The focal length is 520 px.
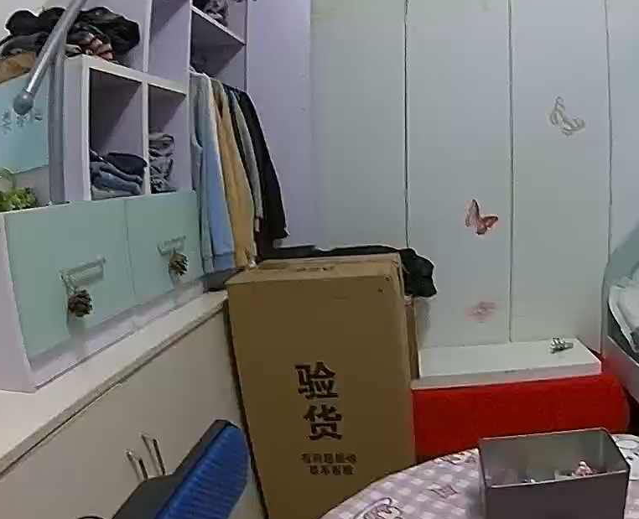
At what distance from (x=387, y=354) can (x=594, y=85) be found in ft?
4.33

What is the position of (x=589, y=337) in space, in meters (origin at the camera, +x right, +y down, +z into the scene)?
(1.061, 0.312, 1.839)

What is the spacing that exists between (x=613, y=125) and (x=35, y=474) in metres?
2.04

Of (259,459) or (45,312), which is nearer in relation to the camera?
(45,312)

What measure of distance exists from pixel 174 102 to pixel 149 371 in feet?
2.58

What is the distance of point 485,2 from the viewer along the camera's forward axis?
173.7 cm

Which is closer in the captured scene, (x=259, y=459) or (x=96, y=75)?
(x=96, y=75)

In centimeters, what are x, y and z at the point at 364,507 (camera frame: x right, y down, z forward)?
(3.7, 26.8, 51.8)

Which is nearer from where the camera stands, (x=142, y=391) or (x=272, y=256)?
(x=142, y=391)

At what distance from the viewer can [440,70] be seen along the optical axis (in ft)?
5.94

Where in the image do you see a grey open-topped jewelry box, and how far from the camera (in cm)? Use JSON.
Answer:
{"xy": [553, 485], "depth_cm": 40.3}

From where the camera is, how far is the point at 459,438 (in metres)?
1.63

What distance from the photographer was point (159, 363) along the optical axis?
1017 mm

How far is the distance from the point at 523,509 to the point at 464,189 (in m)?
1.57

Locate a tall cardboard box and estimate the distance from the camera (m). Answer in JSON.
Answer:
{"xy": [326, 394], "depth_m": 1.318}

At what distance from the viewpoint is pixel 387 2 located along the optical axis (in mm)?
1806

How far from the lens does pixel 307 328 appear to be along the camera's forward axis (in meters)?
1.29

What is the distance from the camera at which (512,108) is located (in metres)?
1.78

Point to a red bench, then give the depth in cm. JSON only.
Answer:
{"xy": [519, 412], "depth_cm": 157.7}

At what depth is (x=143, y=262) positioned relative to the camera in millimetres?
1155
